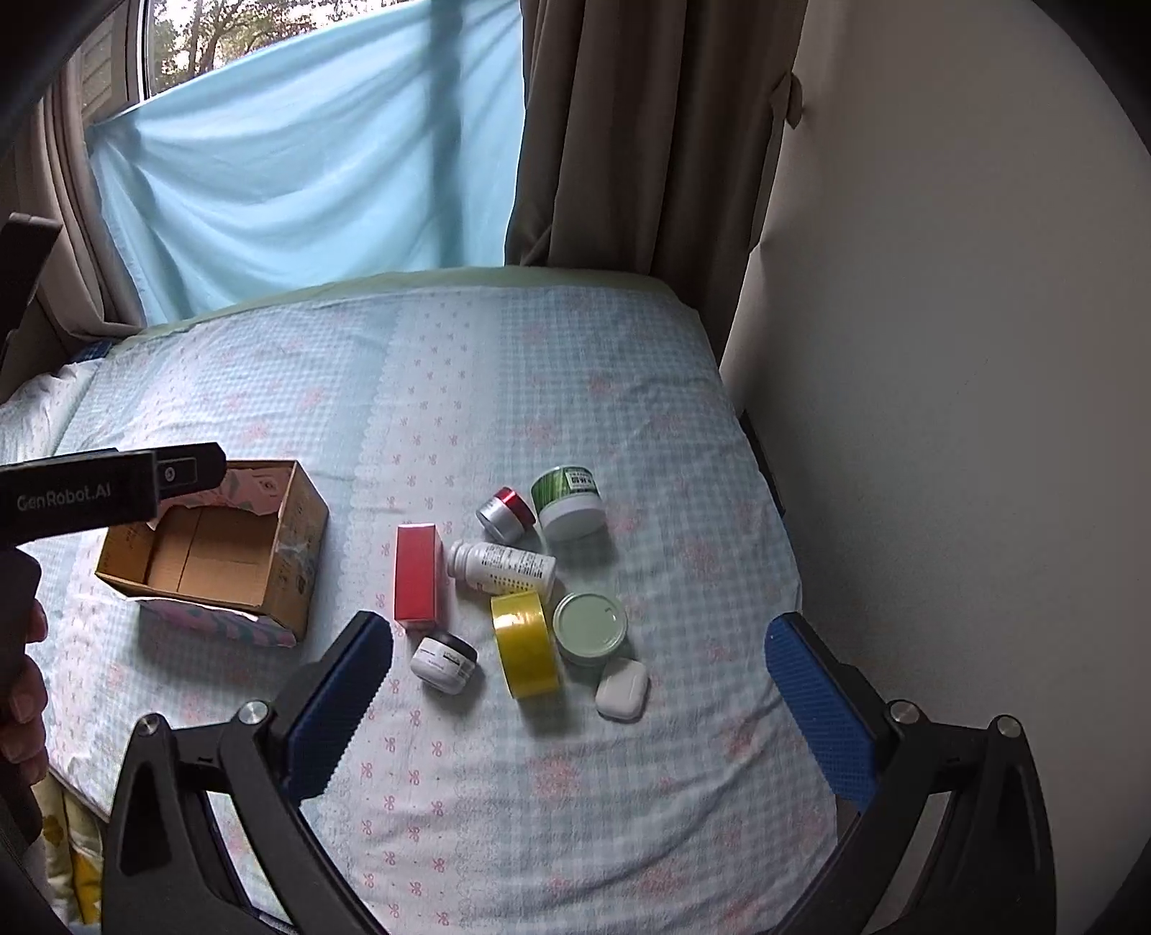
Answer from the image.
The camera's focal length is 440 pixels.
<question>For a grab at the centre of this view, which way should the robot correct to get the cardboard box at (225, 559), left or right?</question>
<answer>left</answer>
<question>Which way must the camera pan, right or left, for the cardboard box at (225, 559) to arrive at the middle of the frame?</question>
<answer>left</answer>
